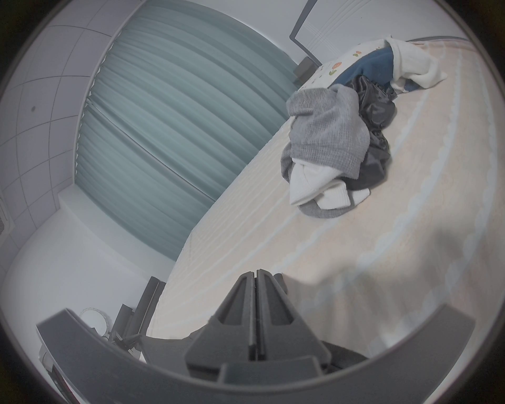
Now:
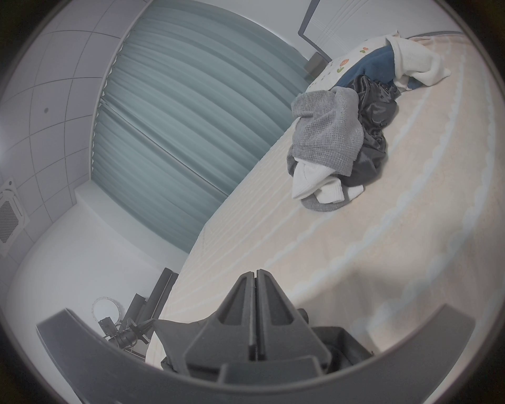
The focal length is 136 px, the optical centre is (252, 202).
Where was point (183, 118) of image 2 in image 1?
[171, 120]
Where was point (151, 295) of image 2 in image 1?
[138, 305]
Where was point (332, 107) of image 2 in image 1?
[334, 105]
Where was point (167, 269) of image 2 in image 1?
[153, 278]
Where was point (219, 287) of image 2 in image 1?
[209, 302]
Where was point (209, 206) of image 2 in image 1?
[196, 212]
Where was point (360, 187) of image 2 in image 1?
[366, 191]
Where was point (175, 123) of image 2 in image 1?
[162, 126]
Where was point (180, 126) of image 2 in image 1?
[167, 128]
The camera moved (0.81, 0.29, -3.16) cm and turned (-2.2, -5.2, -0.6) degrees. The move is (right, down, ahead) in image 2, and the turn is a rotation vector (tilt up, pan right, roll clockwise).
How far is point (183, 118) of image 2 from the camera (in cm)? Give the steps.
Same point in image 1: (171, 120)
Lens distortion: too large to triangulate
Estimated depth ≈ 125.3 cm
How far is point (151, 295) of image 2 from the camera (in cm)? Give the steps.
Same point in image 1: (138, 305)
Lens distortion: too large to triangulate
Estimated depth ≈ 154.2 cm
